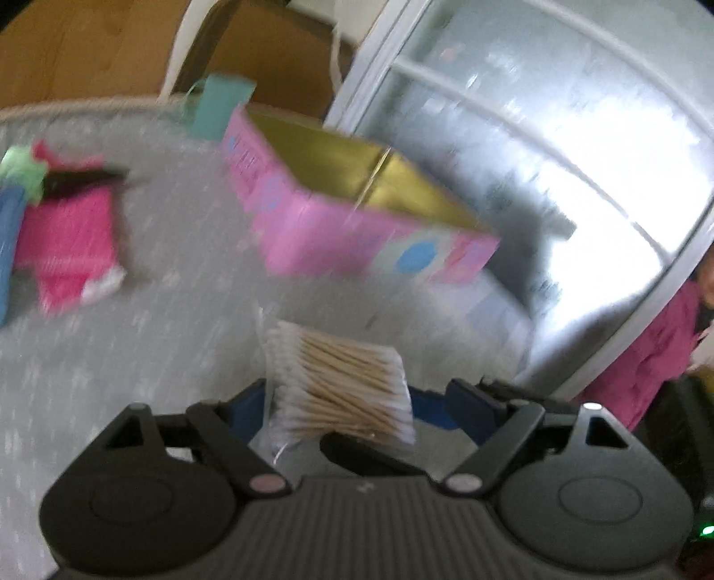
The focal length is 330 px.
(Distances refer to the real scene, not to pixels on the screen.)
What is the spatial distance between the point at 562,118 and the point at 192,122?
1.998 feet

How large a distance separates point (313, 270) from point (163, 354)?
0.142 metres

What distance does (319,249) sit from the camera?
25.6 centimetres

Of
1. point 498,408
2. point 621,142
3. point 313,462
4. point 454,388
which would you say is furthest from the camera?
point 621,142

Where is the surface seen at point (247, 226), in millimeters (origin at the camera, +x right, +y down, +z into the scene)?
(-108, -69, 282)

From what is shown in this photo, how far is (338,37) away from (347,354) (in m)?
0.640

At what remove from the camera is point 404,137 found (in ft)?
2.010

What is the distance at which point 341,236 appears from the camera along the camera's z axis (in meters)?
0.257

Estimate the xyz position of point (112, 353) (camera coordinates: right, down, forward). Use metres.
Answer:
(-0.138, 0.028, 0.139)

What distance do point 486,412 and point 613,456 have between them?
0.057 meters

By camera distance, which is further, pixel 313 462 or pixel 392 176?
pixel 392 176

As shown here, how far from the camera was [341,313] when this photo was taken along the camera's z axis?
0.253 metres

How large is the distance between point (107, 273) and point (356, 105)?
0.637 meters

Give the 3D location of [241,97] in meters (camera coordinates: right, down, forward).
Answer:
(-0.186, -0.301, 0.396)

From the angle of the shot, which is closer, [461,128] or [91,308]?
[91,308]

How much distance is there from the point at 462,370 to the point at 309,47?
583mm

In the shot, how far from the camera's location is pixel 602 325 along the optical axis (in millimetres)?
503

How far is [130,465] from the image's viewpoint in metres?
0.054

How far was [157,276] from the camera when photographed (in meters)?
0.192

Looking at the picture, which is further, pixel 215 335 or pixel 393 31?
pixel 393 31

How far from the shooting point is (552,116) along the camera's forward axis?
445 millimetres

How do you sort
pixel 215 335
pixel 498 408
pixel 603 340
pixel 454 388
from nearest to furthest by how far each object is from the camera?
pixel 498 408 < pixel 454 388 < pixel 215 335 < pixel 603 340

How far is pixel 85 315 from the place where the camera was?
14.2 centimetres
